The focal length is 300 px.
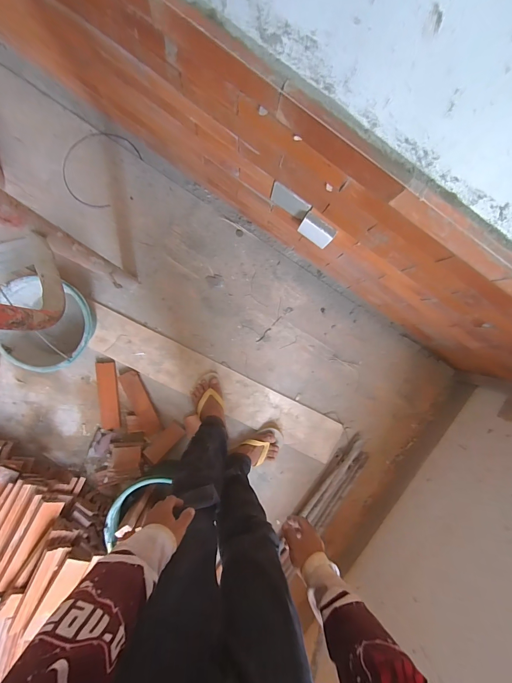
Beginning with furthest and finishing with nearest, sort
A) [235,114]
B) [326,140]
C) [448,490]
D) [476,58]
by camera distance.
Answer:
[448,490], [235,114], [326,140], [476,58]

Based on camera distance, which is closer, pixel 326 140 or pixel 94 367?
pixel 326 140

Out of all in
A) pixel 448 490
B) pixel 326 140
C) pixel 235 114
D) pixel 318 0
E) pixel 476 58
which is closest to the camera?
pixel 476 58

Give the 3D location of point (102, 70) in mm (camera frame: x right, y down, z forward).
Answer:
(-370, -653, 733)

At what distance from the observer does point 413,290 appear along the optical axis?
0.793 m

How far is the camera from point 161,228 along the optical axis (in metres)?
1.037

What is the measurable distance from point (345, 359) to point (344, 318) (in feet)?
0.503

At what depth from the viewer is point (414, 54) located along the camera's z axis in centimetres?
33.2

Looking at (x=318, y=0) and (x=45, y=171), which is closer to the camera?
(x=318, y=0)

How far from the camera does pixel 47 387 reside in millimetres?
1042

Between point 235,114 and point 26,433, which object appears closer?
point 235,114

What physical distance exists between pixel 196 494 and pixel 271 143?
74.0cm

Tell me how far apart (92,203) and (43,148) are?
0.220 m

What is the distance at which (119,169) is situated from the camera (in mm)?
1007

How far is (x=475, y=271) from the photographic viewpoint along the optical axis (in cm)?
55.1

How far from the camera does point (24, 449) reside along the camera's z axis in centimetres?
106.4

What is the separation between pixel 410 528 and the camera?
0.967 metres

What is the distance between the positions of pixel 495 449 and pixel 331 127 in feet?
3.071

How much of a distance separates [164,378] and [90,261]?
508 mm

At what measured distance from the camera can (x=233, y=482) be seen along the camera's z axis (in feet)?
3.054

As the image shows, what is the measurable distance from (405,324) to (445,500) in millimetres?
561

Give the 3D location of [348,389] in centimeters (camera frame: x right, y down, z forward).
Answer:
(34.6, 17.9, 113.9)

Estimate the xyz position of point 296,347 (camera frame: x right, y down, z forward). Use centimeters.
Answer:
(14.7, 2.3, 109.8)
